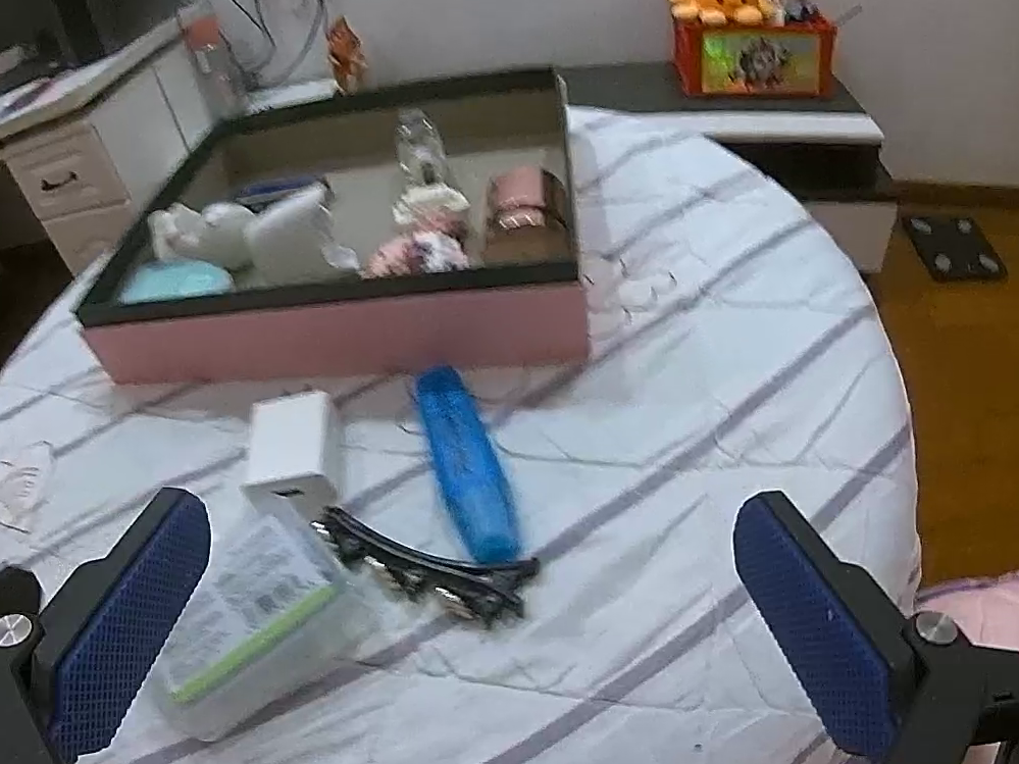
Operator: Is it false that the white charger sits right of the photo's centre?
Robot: yes
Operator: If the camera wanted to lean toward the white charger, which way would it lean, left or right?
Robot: left
